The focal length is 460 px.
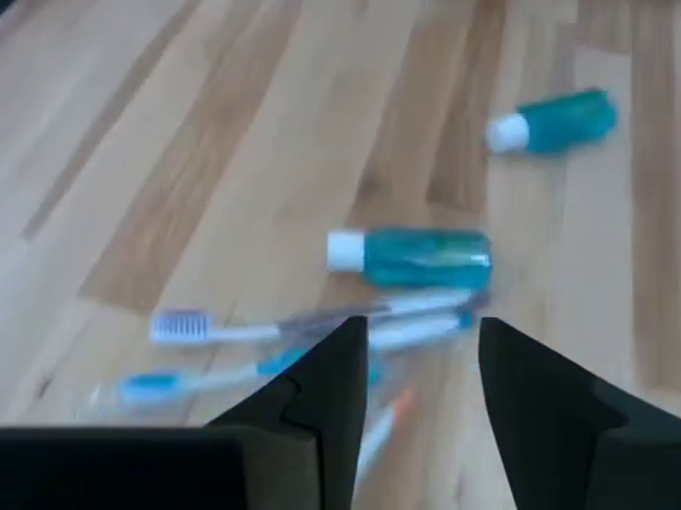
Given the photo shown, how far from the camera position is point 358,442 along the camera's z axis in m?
0.088

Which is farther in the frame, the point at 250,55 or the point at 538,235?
the point at 250,55

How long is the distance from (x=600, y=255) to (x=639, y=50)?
0.679 ft

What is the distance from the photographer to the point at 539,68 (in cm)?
34.7

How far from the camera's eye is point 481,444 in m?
0.222

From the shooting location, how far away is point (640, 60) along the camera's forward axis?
34.8 cm

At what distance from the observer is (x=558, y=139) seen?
298mm

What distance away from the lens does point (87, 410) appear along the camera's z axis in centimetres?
24.0

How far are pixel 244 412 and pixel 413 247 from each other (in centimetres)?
20.0

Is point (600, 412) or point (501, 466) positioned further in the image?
point (501, 466)

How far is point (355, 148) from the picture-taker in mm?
315

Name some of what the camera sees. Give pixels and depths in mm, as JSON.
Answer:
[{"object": "teal tube", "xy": [414, 255], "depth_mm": 254}]

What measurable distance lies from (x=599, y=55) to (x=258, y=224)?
0.988 feet

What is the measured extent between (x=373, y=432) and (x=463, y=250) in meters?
0.108

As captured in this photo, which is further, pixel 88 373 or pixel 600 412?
pixel 88 373

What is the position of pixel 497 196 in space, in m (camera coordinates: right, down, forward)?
(0.102, -0.038, 0.292)

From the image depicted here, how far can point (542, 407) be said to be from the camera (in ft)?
0.222

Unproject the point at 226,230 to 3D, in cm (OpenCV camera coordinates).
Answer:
(-6.9, -1.5, 28.7)
